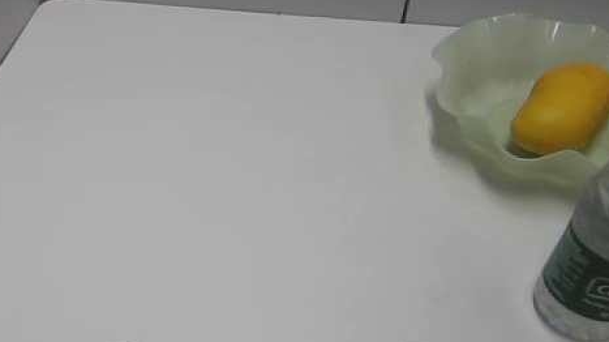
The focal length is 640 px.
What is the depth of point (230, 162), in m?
0.535
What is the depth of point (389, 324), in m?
0.428
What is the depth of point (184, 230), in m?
0.481
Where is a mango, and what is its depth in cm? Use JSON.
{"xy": [571, 101], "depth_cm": 52.4}
